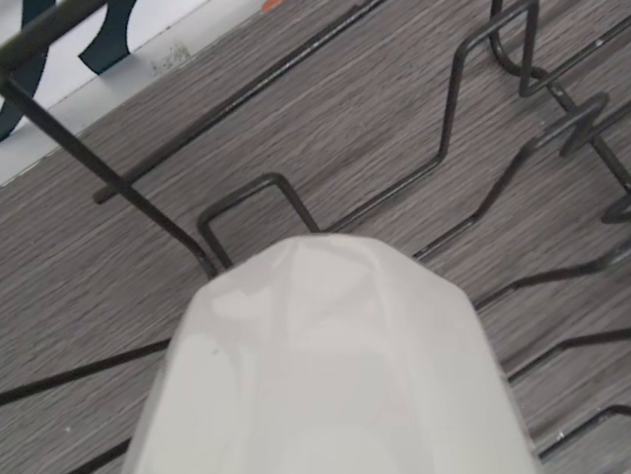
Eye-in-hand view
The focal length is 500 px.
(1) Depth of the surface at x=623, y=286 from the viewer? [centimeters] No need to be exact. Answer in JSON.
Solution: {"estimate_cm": 19}
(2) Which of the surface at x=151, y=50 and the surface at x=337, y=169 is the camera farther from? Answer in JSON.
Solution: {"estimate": "surface at x=151, y=50"}
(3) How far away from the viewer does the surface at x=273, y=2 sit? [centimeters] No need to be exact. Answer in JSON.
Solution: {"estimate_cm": 24}
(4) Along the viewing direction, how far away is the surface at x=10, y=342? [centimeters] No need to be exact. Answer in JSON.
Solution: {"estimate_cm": 23}
